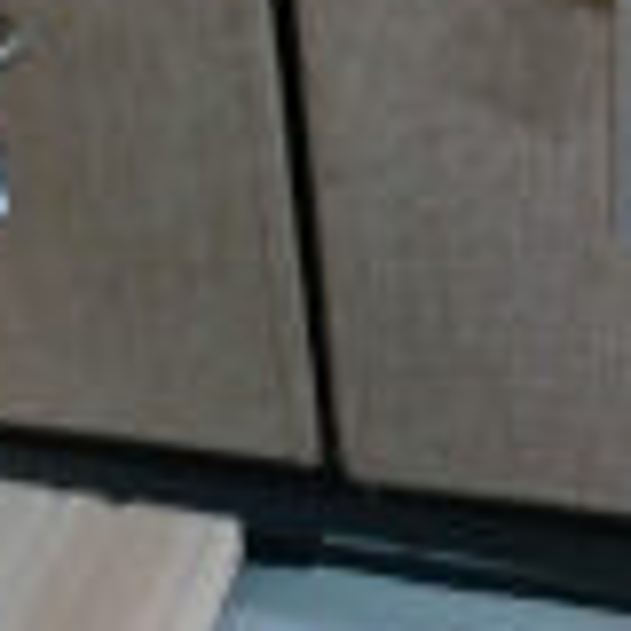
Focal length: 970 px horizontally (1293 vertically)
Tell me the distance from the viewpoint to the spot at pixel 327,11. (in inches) 11.7 in.
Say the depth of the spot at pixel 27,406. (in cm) 40.1 cm.
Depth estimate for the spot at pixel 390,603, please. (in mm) 826 mm.
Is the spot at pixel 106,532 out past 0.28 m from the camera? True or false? True.
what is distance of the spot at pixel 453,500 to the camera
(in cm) 34.3 cm.
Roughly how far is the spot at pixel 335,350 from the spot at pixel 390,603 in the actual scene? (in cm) 51.9 cm.
